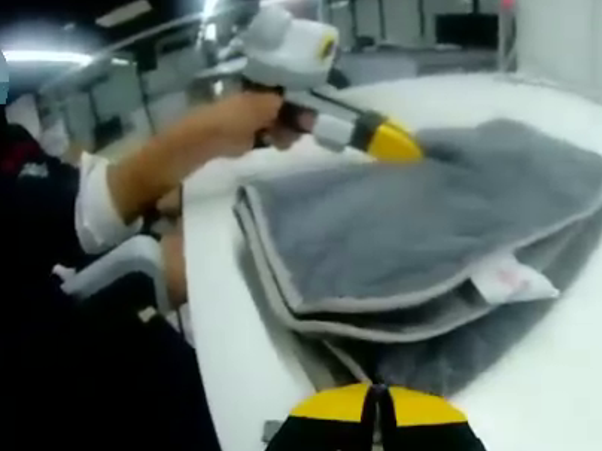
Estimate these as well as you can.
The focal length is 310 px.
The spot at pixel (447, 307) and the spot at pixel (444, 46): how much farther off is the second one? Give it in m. 2.011
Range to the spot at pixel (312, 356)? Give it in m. 0.144
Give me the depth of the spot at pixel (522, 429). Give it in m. 0.082
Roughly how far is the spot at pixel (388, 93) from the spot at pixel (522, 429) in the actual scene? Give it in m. 0.689
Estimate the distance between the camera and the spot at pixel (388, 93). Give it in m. 0.646
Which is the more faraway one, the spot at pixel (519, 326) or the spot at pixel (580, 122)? spot at pixel (580, 122)
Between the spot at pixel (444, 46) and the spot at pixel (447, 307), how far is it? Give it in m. 2.750
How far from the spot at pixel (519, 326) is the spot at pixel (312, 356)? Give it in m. 0.105
